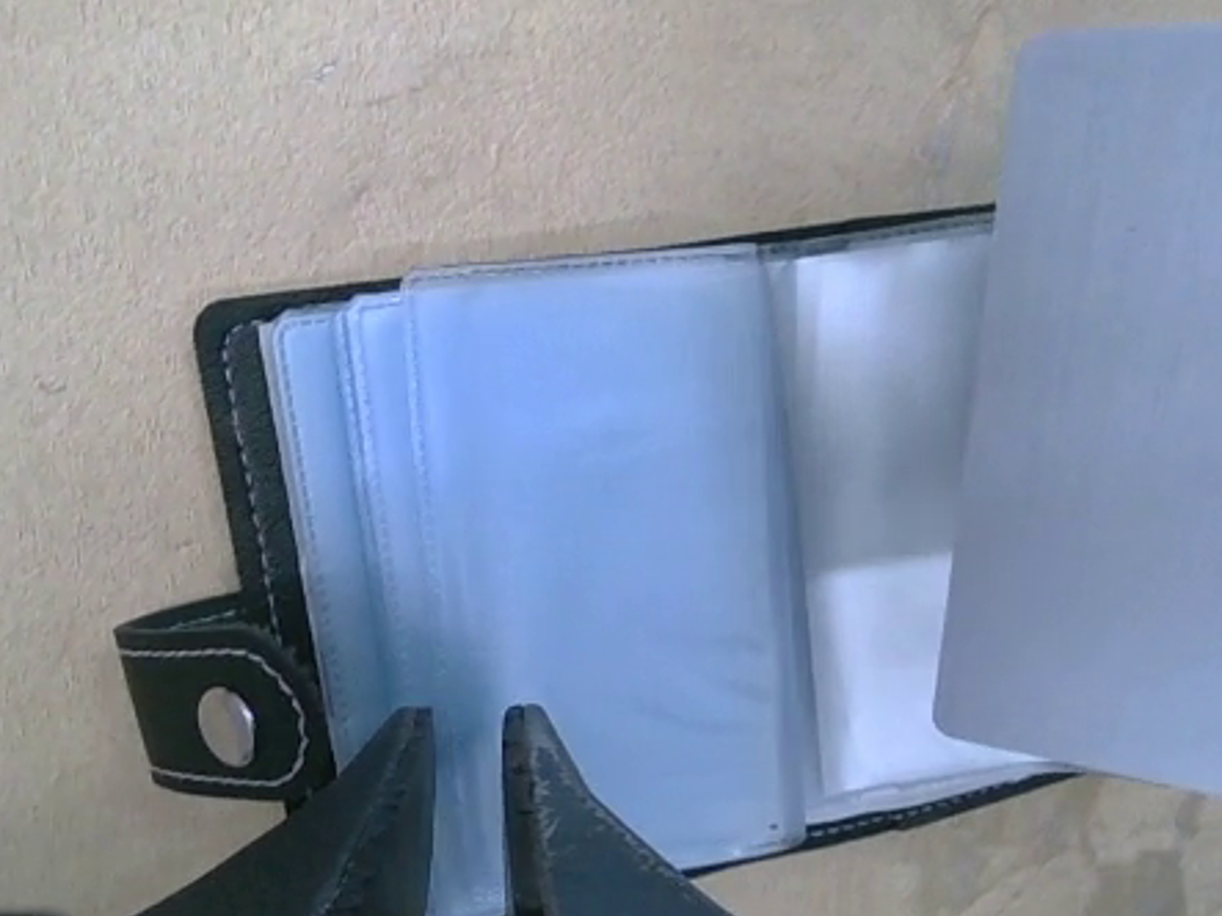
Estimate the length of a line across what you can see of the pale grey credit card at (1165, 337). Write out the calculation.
Physical size: about 8.4 cm
Edges: (1165, 28), (1165, 782)
Size in pixels = 782 - 28 = 754 px
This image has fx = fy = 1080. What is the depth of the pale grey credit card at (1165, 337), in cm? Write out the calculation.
Depth = focal length * physical size / size in pixels = 1080 * 8.4 / 754 = 12.0 cm
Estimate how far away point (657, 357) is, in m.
0.160
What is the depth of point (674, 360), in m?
0.161
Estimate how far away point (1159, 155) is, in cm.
11.2
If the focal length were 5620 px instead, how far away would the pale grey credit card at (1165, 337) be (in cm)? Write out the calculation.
Depth = focal length * physical size / size in pixels = 5620 * 8.4 / 754 = 62.6 cm
